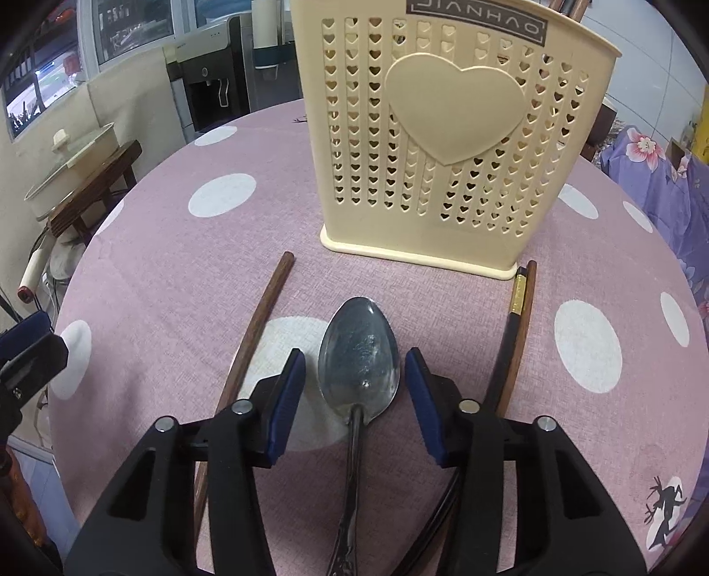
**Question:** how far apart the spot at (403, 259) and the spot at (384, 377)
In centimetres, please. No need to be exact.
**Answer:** Best guess: 8 cm.

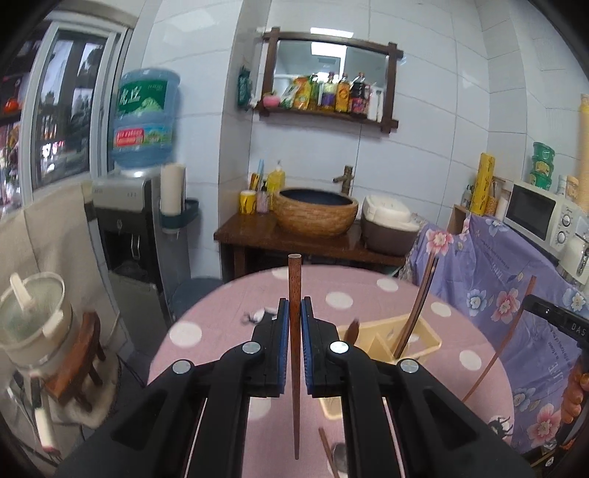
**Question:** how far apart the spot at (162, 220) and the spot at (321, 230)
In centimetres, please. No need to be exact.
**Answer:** Best guess: 61 cm.

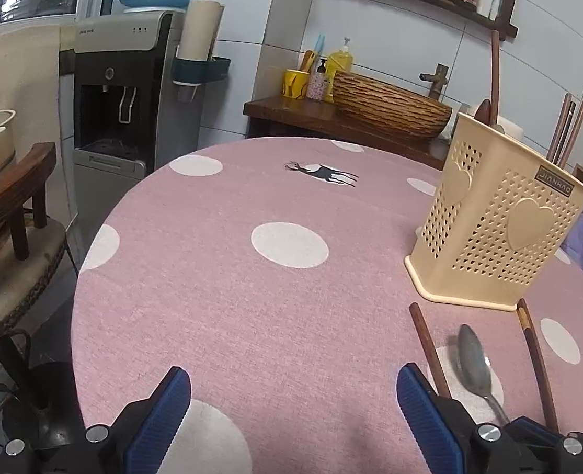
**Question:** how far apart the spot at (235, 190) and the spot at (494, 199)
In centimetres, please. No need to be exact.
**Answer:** Best guess: 27 cm.

